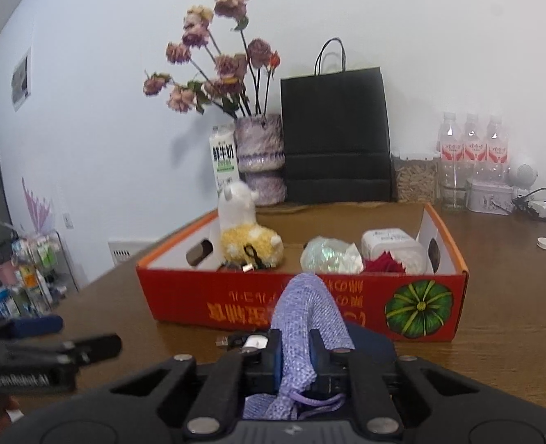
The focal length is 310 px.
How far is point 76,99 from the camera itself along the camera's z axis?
1.165m

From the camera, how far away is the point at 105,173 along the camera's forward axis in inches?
47.63

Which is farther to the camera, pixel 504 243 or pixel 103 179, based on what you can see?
pixel 103 179

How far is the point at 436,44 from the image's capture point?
603mm

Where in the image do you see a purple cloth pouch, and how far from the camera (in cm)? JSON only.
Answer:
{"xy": [310, 316], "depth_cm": 14.5}

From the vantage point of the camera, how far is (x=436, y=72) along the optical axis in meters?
0.628

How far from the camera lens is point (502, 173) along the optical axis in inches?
22.99

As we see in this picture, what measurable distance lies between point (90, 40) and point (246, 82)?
0.956 m

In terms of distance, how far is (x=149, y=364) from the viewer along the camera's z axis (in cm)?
26.0

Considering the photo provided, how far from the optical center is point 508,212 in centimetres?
53.5

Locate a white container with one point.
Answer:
(392,245)

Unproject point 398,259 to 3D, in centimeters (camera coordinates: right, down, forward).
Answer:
(14.7, 4.2, 33.7)

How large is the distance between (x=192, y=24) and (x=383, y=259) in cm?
67.9

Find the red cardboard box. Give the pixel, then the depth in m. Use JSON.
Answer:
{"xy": [253, 300], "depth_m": 0.271}

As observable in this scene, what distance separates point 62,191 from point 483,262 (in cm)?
182.5

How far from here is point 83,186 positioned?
51.56 inches

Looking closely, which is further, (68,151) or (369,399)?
(68,151)

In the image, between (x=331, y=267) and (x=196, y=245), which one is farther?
(x=196, y=245)

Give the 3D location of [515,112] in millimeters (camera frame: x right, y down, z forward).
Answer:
(604, -311, 563)

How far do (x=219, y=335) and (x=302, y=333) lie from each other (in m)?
0.190
